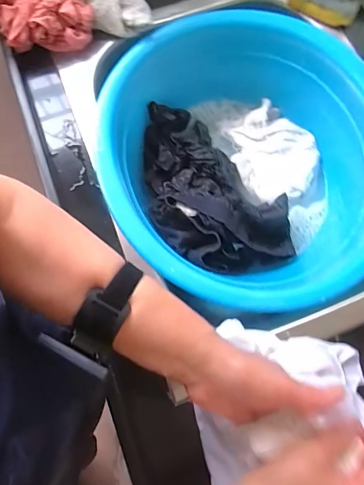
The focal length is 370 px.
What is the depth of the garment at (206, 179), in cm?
61.7
